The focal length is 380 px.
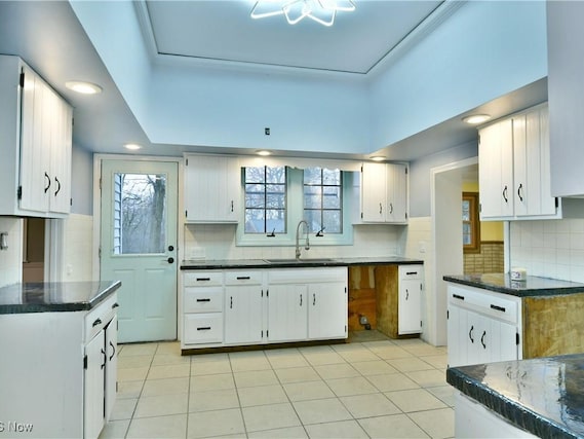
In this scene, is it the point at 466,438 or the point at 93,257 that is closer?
the point at 466,438

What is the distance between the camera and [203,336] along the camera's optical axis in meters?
3.80

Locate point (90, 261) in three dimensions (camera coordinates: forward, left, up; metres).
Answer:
(4.11, 2.11, -0.44)

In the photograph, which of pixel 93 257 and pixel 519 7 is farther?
pixel 93 257

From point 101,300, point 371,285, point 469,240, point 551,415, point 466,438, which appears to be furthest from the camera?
point 469,240

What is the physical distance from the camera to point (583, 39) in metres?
1.02

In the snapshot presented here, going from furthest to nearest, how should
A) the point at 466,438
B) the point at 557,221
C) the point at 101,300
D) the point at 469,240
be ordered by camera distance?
the point at 469,240 → the point at 557,221 → the point at 101,300 → the point at 466,438

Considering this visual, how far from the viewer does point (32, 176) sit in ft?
6.80

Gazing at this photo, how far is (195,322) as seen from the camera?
3.79m

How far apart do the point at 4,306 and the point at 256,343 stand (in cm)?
248

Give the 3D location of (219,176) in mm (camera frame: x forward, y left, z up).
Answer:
(4175, 784, 465)

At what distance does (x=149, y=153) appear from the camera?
14.0 feet

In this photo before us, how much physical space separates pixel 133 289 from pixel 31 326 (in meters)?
2.48

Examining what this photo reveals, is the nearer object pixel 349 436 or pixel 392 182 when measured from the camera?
pixel 349 436

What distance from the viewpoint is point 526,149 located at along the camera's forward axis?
2.59m

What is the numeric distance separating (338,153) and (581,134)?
3.18m

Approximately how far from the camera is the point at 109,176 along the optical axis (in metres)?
4.21

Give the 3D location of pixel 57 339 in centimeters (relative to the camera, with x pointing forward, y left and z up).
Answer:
(185, 110, -57)

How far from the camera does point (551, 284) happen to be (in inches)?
100

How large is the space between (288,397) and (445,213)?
8.31ft

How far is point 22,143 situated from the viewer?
197cm

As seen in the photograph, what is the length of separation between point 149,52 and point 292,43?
47.9 inches

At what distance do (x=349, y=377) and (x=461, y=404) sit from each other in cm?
231
